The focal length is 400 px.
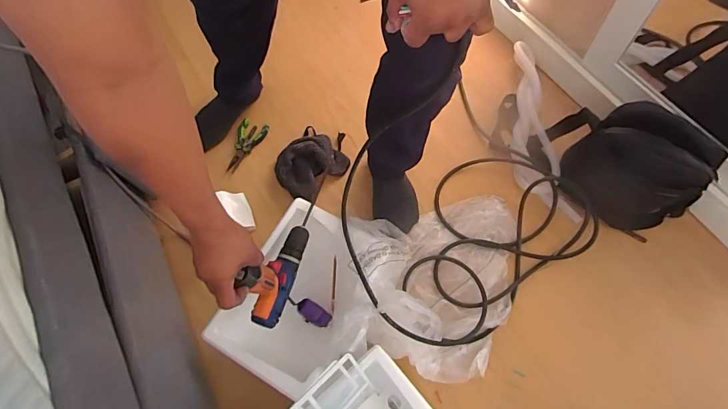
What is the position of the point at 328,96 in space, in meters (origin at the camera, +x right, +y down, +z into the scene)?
(-0.096, -0.291, 1.092)

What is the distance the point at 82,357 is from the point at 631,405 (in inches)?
36.42

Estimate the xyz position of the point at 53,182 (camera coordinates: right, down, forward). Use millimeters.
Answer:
(-553, -39, 720)

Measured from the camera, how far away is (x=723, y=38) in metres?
0.858

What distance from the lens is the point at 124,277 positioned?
2.324 feet

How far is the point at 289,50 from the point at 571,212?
849 mm

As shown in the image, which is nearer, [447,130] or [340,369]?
[340,369]

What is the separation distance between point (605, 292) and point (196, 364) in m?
0.852

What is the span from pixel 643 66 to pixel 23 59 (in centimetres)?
145.3

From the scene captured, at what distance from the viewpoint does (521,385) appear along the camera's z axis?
2.575ft

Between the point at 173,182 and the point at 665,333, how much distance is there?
0.954 meters

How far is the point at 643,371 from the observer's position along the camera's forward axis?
793 mm

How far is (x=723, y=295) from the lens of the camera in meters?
0.839

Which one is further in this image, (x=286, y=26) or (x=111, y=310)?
(x=286, y=26)

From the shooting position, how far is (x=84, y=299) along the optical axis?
0.606m

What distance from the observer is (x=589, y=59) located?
942mm

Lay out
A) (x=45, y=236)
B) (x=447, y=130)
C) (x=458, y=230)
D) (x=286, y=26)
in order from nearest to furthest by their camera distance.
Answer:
1. (x=45, y=236)
2. (x=458, y=230)
3. (x=447, y=130)
4. (x=286, y=26)

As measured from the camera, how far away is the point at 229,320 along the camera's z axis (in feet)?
2.558

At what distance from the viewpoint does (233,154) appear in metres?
1.049

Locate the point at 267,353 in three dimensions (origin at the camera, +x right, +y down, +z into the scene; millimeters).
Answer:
(-181, 281, 761)

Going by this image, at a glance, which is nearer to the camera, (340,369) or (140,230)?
(340,369)

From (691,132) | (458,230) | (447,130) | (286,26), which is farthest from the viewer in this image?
(286,26)

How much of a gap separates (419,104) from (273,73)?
636 mm
